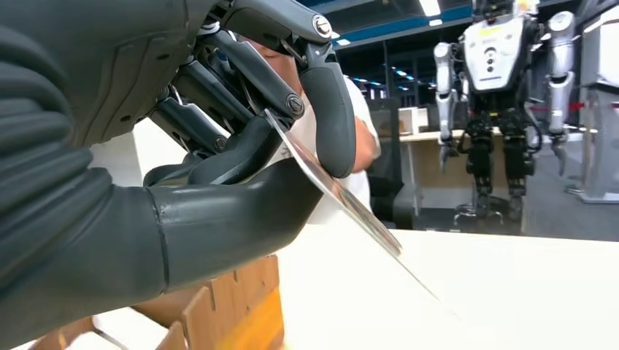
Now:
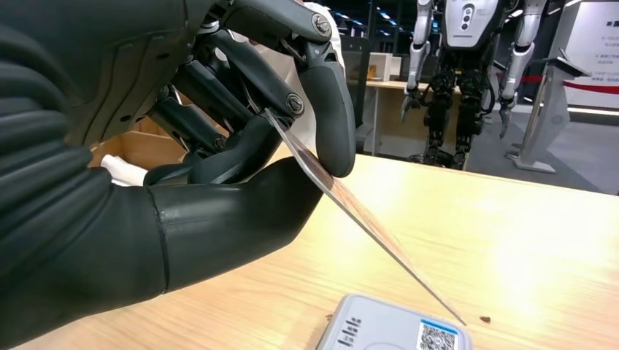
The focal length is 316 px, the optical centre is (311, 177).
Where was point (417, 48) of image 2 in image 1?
[443, 98]
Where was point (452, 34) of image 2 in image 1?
[478, 78]
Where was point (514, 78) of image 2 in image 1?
[560, 110]
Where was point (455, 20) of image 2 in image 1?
[478, 65]
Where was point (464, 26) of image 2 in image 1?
[490, 69]
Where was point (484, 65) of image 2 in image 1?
[520, 103]
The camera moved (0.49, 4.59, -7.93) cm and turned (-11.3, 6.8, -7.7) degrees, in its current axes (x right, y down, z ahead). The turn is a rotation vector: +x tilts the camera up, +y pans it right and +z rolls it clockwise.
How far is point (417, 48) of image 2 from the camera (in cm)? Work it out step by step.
In image 1: (443, 98)
Lens distortion: small
Without the rotation = (443, 98) rotated by (11.3, -6.8, 7.7) degrees = (421, 50)
Disparity in x = 421 − 417 = 4 px, too small to triangulate
Depth ≈ 193.1 cm
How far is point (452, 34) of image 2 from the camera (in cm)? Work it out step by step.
In image 1: (478, 78)
Lens distortion: small
Without the rotation = (478, 78) rotated by (11.3, -6.8, 7.7) degrees = (459, 35)
Disparity in x = 459 − 452 = 7 px, too small to triangulate
Depth ≈ 173.2 cm
